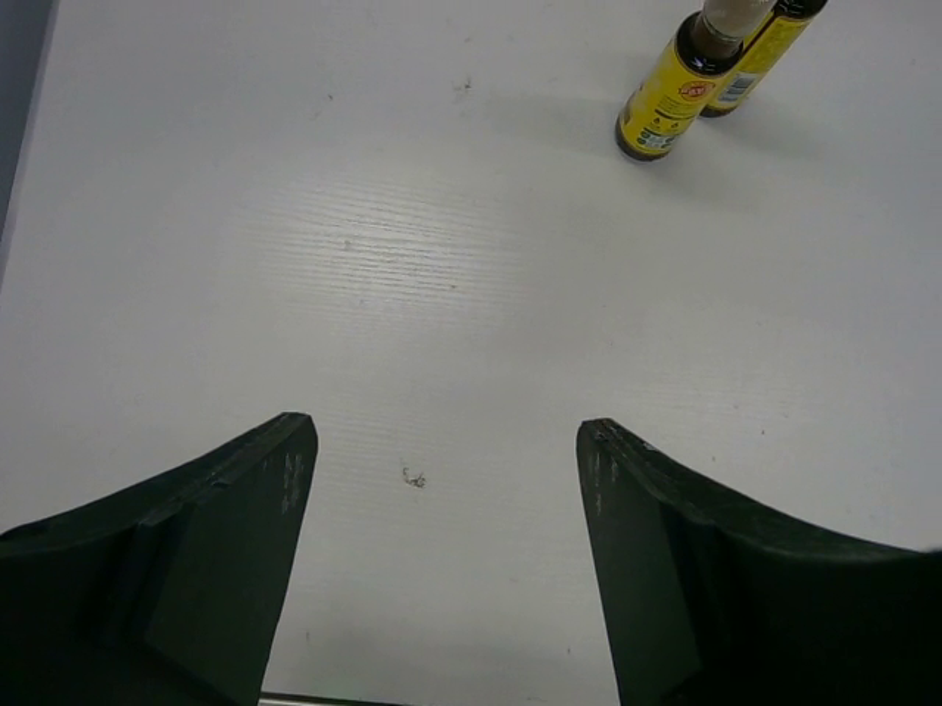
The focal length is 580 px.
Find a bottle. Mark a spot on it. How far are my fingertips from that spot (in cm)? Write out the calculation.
Where the fingertips would meet: pixel (443, 428), depth ≈ 14.9 cm
Bottle: pixel (704, 50), depth ≈ 29.1 cm
Forward = object depth - fingertip depth = 29.1 - 14.9 = 14.2 cm
Right of the fingertips ≈ 12.8 cm
Down from the fingertips ≈ -17.6 cm
Total distance = √(forward² + right² + down²) = √(14.2² + 12.8² + (-17.6)²) = 26.0 cm
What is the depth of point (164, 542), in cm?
7.5
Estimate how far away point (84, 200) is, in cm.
37.6
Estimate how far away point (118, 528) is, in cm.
7.2
